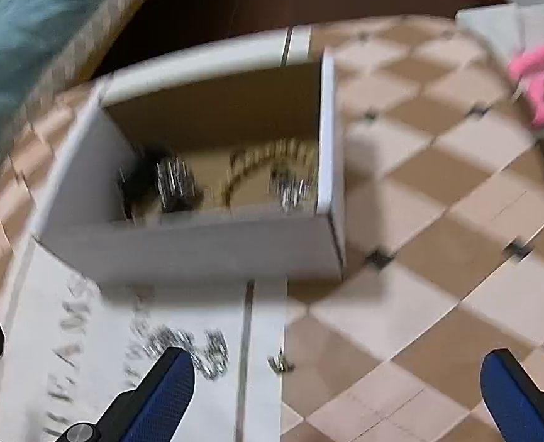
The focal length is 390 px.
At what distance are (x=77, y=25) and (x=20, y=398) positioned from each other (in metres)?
0.674

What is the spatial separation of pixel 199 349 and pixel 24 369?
161 millimetres

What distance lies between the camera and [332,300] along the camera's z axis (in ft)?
0.688

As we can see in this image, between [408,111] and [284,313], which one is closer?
[284,313]

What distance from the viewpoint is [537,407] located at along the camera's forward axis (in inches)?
2.53

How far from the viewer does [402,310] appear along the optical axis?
0.639ft

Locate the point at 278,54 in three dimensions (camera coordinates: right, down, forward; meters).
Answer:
(0.002, -0.165, 0.360)

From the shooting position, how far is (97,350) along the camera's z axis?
9.20 inches

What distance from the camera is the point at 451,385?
166 millimetres

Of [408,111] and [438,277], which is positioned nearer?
[438,277]

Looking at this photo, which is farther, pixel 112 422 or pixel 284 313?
pixel 284 313

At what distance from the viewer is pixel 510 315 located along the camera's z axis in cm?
17.4

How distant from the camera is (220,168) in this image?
287mm

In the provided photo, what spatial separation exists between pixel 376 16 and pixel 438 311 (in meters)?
1.289

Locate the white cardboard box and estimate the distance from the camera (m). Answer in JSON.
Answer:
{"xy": [213, 247], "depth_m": 0.195}

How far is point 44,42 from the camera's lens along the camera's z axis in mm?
534

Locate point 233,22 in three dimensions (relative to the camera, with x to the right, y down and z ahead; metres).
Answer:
(-0.177, -0.782, 1.391)
